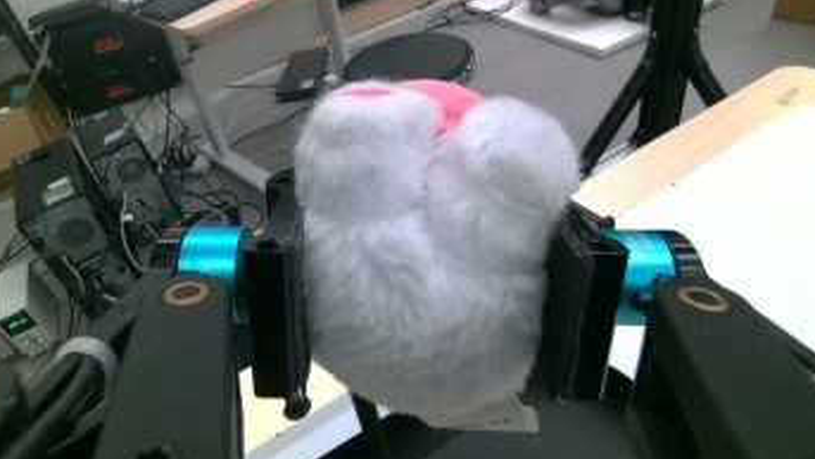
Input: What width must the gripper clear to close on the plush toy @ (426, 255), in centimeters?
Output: 3.9 centimeters.
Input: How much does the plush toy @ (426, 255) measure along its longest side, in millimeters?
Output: 58 millimeters.
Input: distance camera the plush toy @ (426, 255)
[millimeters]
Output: 79 millimeters.
